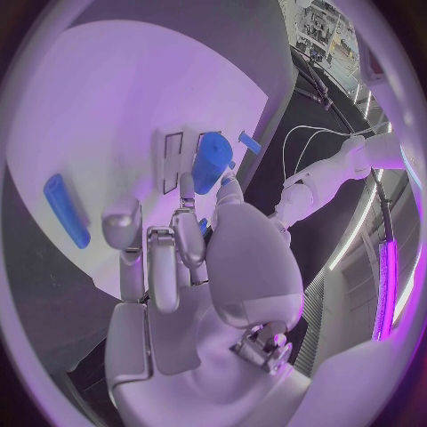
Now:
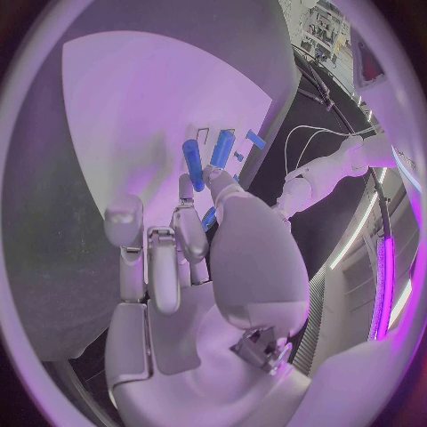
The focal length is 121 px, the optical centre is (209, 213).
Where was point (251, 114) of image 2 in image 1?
[243, 113]
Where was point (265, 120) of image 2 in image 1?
[261, 121]
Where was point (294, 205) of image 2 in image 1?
[294, 213]
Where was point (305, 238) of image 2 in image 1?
[304, 243]
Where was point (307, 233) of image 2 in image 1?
[306, 237]
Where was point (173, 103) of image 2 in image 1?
[126, 105]
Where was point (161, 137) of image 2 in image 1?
[115, 152]
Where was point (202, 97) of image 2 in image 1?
[170, 91]
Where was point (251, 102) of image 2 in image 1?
[243, 99]
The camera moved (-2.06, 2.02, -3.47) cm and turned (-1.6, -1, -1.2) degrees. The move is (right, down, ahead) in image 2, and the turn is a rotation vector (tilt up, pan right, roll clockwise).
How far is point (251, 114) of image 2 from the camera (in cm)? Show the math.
Same point in image 1: (243, 113)
Lens distortion: too large to triangulate
Estimated depth ≈ 21.2 cm
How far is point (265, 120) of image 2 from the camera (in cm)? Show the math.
Same point in image 1: (261, 121)
Lens distortion: too large to triangulate
Estimated depth ≈ 30.2 cm
